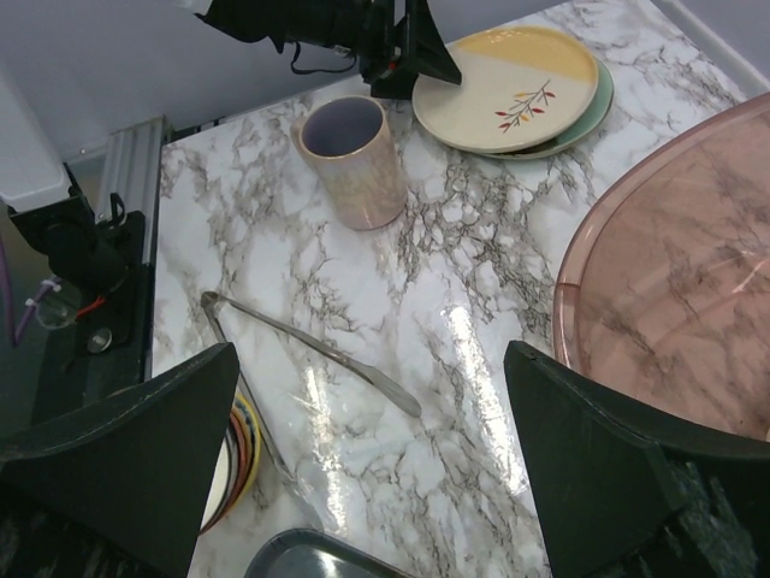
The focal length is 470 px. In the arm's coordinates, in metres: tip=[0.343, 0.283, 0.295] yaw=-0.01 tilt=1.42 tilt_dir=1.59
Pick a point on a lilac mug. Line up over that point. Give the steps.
Lilac mug: at (343, 139)
Spot straight below the gripper: (446, 489)
Gap right in the picture ≈ -0.077 m
Gap up in the picture ≈ 0.330 m
Picture right, in the arm's axes = (cos(yaw), sin(yaw)) = (cos(-0.01), sin(-0.01)) = (1.000, -0.010)
Picture up, in the arm's axes = (-sin(yaw), cos(yaw)) = (0.010, 1.000)
Move = gap right × picture right + gap up × picture up = -0.077 × (1.000, -0.010) + 0.330 × (0.010, 1.000) = (-0.074, 0.331) m
New position = tip + move = (0.343, 0.283) + (-0.074, 0.331) = (0.269, 0.614) m
Distance to move = √((-0.074)² + 0.331²) = 0.339 m
Lined up before moving (within 0.02 m)? 0.339 ≥ 0.02, so no
